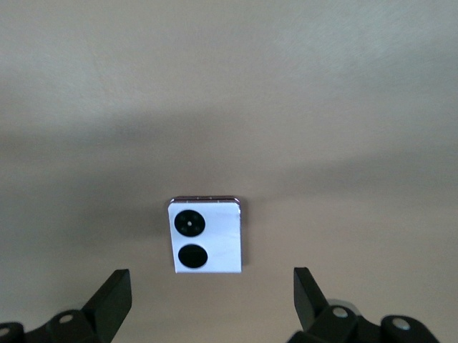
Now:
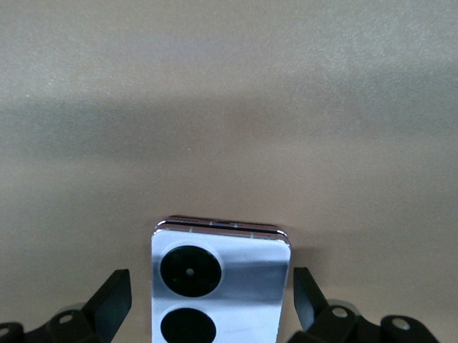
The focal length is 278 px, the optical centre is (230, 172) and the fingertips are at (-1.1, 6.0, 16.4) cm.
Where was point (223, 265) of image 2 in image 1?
[205, 218]
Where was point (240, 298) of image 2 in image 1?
[217, 235]
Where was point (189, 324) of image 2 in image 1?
[193, 252]
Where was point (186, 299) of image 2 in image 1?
[189, 238]
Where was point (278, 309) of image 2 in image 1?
[238, 240]
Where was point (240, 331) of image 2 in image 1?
[220, 254]
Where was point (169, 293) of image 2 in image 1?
[180, 236]
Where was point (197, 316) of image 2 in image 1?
[196, 247]
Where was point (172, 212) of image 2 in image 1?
[177, 194]
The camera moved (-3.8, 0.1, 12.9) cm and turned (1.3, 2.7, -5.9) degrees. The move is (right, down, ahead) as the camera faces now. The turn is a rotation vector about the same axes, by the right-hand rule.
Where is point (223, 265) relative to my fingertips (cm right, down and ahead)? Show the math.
Match in image 1: (205, 218)
Lens distortion: small
Without the rotation = (205, 218) rotated by (-1.3, -2.7, 5.9) degrees = (187, 221)
Disparity in y = 221 - 265 = -44 px
Pixels from centre = 221 - 172 = 49 px
Depth = (focal length × move down - pixels from centre × move ahead) / disparity = (278 × 0.1 - 49 × 12.9) / (-44) = (27.8 - 632.1) / (-44) = -604.3 / (-44) = 13.7 cm
Right of the camera = (x - centre x) × depth / focal length = (223 - 230) × 13.7 / 278 = -0.3 cm
Down from the camera = (y - centre y) × depth / focal length = (265 - 172) × 13.7 / 278 = 4.6 cm
From the fingertips = (right, down, depth) - fingertips = (-0.3, 4.6, 13.7) - (-1.1, 6.0, 16.4) = (0.8, -1.4, -2.7) cm
Between the fingers? maybe
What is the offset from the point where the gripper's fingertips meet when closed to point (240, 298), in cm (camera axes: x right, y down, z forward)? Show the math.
Match in image 1: (217, 235)
Lens distortion: small
Without the rotation = (217, 235) rotated by (-1.3, -2.7, 5.9) degrees = (197, 240)
Disparity in y = 240 - 298 = -58 px
Pixels from centre = 240 - 172 = 68 px
Depth = (focal length × move down - pixels from centre × move ahead) / disparity = (278 × 0.1 - 68 × 12.9) / (-58) = (27.8 - 877.2) / (-58) = -849.4 / (-58) = 14.6 cm
Right of the camera = (x - centre x) × depth / focal length = (240 - 230) × 14.6 / 278 = 0.5 cm
Down from the camera = (y - centre y) × depth / focal length = (298 - 172) × 14.6 / 278 = 6.6 cm
From the fingertips = (right, down, depth) - fingertips = (0.5, 6.6, 14.6) - (-1.1, 6.0, 16.4) = (1.6, 0.6, -1.8) cm
Between the fingers? yes
